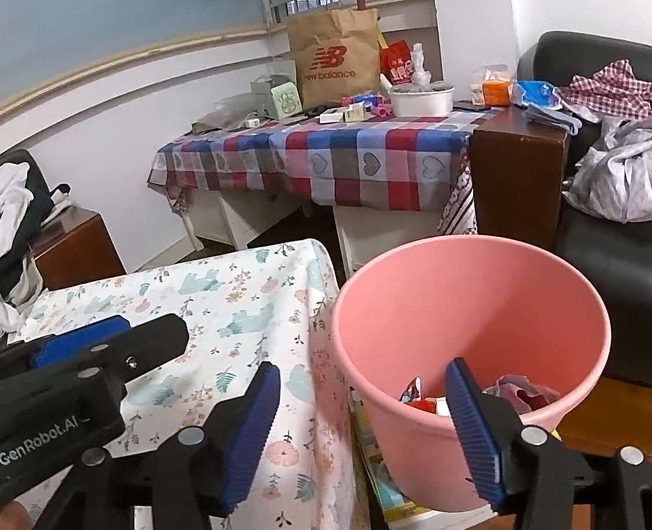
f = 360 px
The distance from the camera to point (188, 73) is 135.6 cm.
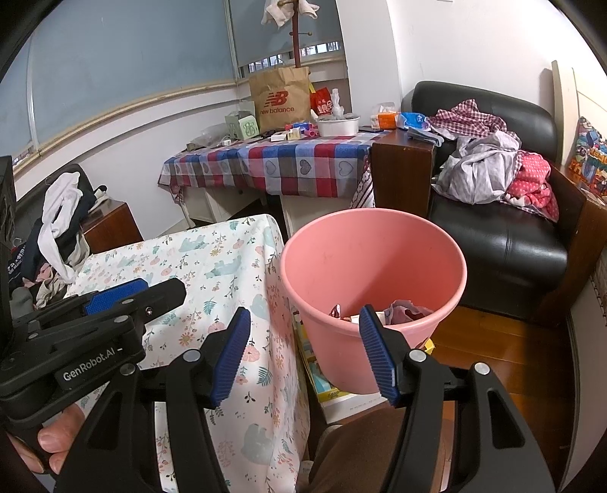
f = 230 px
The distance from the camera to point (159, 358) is 21.6 cm.
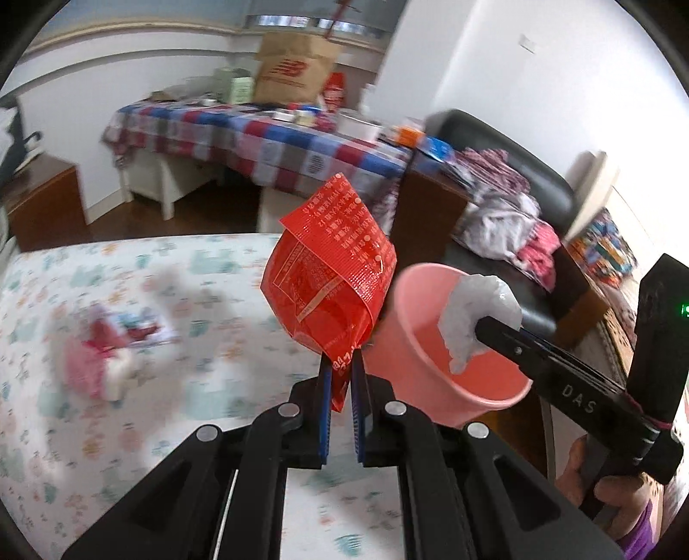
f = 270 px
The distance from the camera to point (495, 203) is 81.0 cm.
